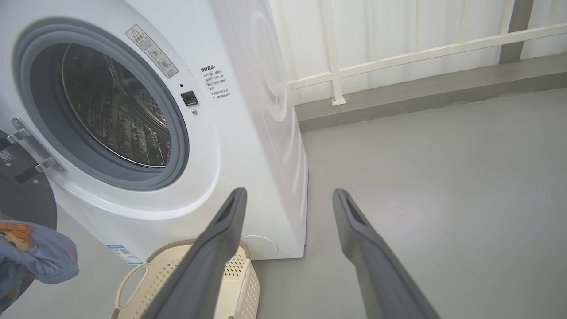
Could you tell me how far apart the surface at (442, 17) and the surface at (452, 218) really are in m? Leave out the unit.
0.986
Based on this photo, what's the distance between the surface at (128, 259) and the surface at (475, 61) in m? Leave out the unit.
1.825
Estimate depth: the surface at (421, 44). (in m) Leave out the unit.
1.046
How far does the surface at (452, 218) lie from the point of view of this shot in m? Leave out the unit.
0.573
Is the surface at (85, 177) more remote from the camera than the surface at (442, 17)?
No
